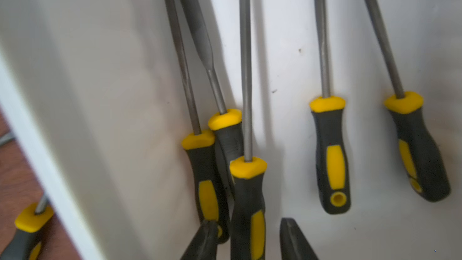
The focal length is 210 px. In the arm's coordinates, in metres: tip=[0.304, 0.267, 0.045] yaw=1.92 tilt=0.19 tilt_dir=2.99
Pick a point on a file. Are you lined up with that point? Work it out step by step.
File: at (244, 111)
Where the gripper would land: (253, 234)
Gap right in the image ~ -0.002 m
Gap up in the image ~ 0.049 m
Image right, in the arm's axes = (cos(yaw), sin(yaw)) = (cos(1.92), sin(1.92)) = (-0.342, 0.940)
Image up, in the arm's axes = (-sin(yaw), cos(yaw)) = (-0.940, -0.342)
Move = gap right * image right + gap up * image up = -0.002 * (-0.342, 0.940) + 0.049 * (-0.940, -0.342) = (-0.045, -0.019) m
Target = tip + move = (0.304, 0.267) + (-0.045, -0.019) = (0.259, 0.248) m
Length of the move = sqrt((-0.045)**2 + (-0.019)**2) = 0.049 m
Lined up (within 0.02 m)? 0.049 >= 0.02, so no
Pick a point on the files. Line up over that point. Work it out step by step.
Files: at (244, 58)
Where the gripper would land: (253, 234)
Gap right in the image ~ -0.002 m
Gap up in the image ~ 0.071 m
Image right, in the arm's axes = (cos(yaw), sin(yaw)) = (cos(1.92), sin(1.92)) = (-0.342, 0.940)
Image up, in the arm's axes = (-sin(yaw), cos(yaw)) = (-0.940, -0.342)
Move = gap right * image right + gap up * image up = -0.002 * (-0.342, 0.940) + 0.071 * (-0.940, -0.342) = (-0.066, -0.026) m
Target = tip + move = (0.304, 0.267) + (-0.066, -0.026) = (0.238, 0.241) m
Length of the move = sqrt((-0.066)**2 + (-0.026)**2) = 0.071 m
Lined up before moving (within 0.02 m)? 0.071 >= 0.02, so no
